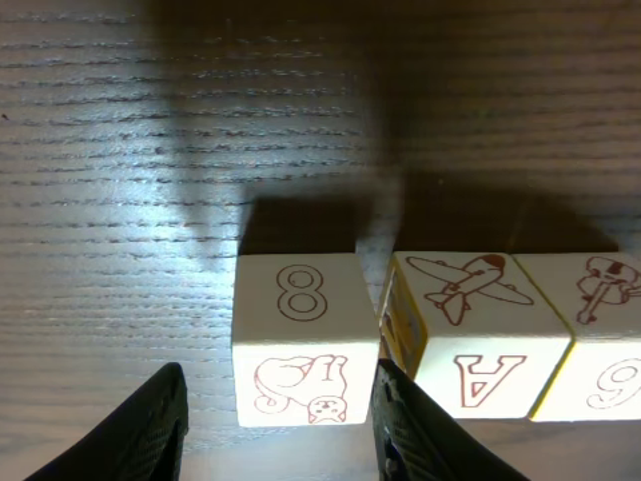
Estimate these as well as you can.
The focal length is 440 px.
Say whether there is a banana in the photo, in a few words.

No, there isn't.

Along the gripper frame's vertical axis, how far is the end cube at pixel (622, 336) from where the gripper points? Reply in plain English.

Target offset 16 mm up.

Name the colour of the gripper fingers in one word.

Black

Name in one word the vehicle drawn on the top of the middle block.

Airplane

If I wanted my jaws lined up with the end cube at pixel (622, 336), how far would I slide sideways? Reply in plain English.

It comes to 72 mm to the right.

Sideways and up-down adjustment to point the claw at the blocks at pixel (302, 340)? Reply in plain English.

It needs 6 mm to the right and 18 mm up.

